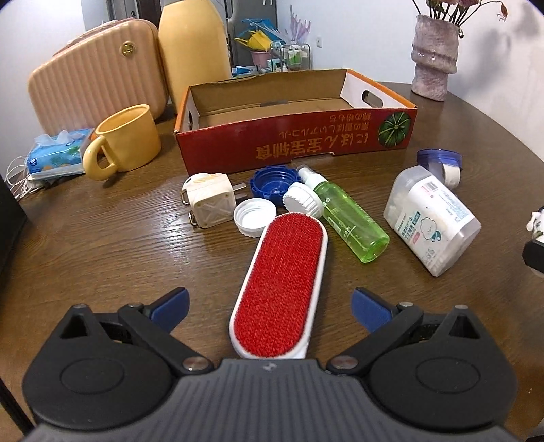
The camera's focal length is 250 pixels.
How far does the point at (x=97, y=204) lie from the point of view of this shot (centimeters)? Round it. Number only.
30
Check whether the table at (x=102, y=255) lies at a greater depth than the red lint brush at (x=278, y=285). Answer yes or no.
Yes.
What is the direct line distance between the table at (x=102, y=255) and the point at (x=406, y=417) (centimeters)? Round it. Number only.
30
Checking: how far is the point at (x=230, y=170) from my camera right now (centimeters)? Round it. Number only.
31
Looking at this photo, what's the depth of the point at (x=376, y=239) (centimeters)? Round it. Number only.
19
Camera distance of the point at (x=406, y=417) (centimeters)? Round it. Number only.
4
